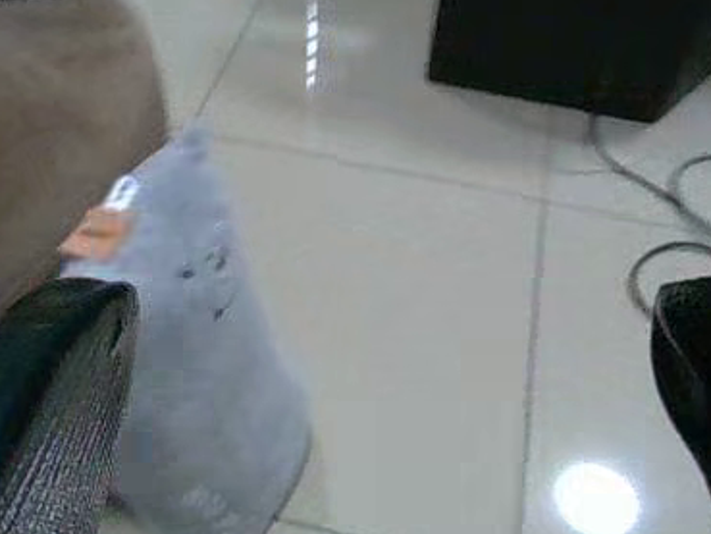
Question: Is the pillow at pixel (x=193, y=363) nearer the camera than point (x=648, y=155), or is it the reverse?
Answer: the pillow at pixel (x=193, y=363)

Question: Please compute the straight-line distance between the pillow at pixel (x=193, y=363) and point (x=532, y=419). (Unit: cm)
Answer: 46.7 centimetres

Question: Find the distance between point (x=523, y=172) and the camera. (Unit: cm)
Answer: 115.6 centimetres

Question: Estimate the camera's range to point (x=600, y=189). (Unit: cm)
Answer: 114.1 centimetres

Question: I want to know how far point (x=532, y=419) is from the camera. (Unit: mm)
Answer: 920 millimetres

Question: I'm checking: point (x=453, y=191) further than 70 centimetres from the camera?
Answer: yes

